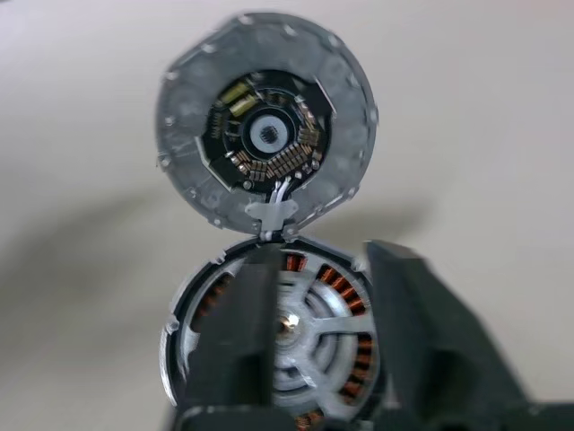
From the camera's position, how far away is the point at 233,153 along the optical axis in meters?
0.13

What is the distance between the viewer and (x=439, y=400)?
0.07m

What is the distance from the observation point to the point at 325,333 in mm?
122

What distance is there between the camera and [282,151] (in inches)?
5.08

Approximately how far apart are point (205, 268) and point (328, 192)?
52 millimetres

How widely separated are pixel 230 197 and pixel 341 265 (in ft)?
0.15

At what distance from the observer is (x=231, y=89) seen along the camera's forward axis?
0.12 m

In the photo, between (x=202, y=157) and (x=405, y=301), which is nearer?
(x=405, y=301)

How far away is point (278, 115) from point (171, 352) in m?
0.09

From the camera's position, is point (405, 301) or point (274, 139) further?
point (274, 139)

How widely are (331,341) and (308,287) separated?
0.02 meters

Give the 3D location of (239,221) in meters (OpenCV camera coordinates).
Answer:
(-0.016, 0.002, 0.131)

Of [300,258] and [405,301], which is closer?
[405,301]

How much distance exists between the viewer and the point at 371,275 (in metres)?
0.10

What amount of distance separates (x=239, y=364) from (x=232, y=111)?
8.6 centimetres

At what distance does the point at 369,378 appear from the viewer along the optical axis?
119 mm

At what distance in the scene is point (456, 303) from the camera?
0.07 metres

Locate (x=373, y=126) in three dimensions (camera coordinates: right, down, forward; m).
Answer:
(0.032, -0.032, 0.124)

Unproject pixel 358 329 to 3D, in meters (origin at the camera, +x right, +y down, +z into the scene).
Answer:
(0.026, 0.038, 0.120)

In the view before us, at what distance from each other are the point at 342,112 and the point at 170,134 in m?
0.06

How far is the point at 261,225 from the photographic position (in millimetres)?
131
